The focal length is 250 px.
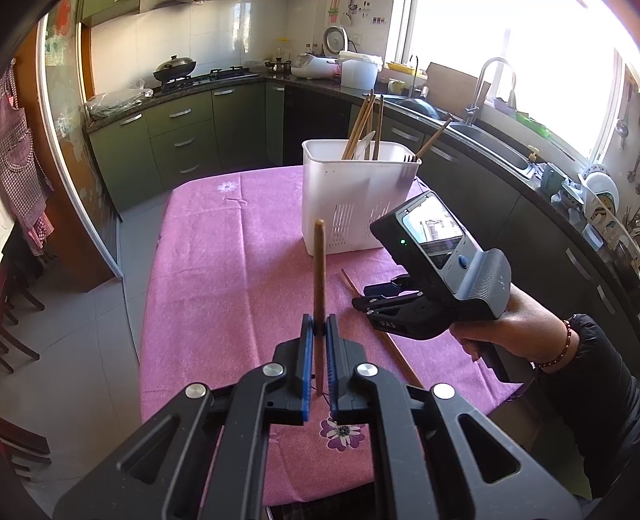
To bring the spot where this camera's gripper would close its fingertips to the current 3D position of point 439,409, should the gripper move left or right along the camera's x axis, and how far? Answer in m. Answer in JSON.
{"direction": "right", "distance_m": 0.035}

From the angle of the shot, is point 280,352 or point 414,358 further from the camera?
point 414,358

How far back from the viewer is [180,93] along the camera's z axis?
1096 millimetres

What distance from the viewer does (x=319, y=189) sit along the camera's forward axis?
27.2 cm

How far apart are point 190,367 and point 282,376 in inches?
9.02

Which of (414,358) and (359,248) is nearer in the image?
(414,358)

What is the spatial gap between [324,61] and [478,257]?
5.050 ft

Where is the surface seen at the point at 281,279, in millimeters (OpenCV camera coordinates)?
(-49, 24, 335)

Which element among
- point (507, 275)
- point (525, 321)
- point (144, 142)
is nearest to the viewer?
point (525, 321)

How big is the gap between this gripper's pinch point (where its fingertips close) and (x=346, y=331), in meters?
0.172

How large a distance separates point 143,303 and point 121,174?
3.040 ft

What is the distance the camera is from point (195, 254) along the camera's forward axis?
350mm

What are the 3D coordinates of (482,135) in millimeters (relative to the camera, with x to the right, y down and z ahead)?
(782, -604, 859)

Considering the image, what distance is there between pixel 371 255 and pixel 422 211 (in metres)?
0.189

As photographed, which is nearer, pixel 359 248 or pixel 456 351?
pixel 456 351

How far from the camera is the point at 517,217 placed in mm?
590

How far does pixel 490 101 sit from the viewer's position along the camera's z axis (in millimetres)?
836

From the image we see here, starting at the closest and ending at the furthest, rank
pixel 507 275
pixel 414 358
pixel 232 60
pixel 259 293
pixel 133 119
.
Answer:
pixel 507 275
pixel 414 358
pixel 259 293
pixel 133 119
pixel 232 60

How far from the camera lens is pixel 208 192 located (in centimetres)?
46.2

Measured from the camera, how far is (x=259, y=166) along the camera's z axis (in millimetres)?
1898

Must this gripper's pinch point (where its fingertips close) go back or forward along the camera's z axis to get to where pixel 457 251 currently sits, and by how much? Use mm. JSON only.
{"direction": "forward", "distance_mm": 54}

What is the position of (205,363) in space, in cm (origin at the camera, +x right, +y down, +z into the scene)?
(-13.0, 11.7, 24.6)

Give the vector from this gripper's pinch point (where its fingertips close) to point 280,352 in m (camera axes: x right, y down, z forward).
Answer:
(-0.015, 0.002, -0.036)

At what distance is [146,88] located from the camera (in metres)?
1.037

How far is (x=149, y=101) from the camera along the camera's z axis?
102.7 centimetres

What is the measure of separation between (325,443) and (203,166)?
6.170ft

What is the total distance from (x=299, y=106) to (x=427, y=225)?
1418mm
